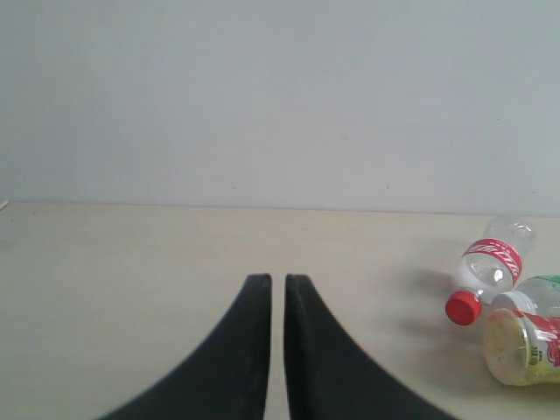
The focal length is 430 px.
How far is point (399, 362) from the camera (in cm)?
41.1
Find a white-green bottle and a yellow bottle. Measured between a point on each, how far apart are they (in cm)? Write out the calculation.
White-green bottle: pixel (535, 297), depth ≈ 39.4 cm
Yellow bottle: pixel (521, 341), depth ≈ 34.7 cm
Difference across the image ≈ 4.6 cm
Depth difference = 39.4 − 34.7 = 4.7 cm
Straight-line distance = √(difference across the image² + depth difference²) = √(4.6² + 4.7²) = 6.6 cm
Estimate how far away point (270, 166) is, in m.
0.670
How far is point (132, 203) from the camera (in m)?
0.700
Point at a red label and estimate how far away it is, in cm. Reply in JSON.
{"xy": [496, 248], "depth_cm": 48.4}
